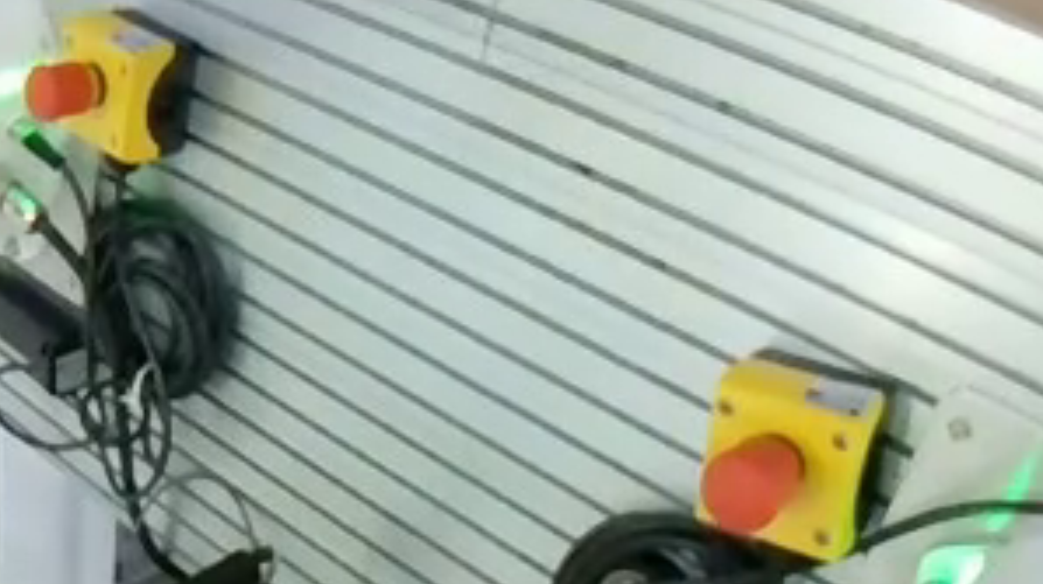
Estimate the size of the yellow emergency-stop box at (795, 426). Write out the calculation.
True span: about 8.9 cm
Endpoints: (767, 544), (811, 361)
Span in pixels = sqrt((811 - 767)^2 + (544 - 361)^2) = 188 px
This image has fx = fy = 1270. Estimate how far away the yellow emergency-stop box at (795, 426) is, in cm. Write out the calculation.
Distance = focal length * true span / span in pixels = 1270 * 8.9 / 188 = 60.1 cm
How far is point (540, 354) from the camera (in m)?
0.714
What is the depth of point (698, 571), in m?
0.674
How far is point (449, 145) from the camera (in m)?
0.710
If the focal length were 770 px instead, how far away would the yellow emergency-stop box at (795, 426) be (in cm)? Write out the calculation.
Distance = focal length * true span / span in pixels = 770 * 8.9 / 188 = 36.5 cm
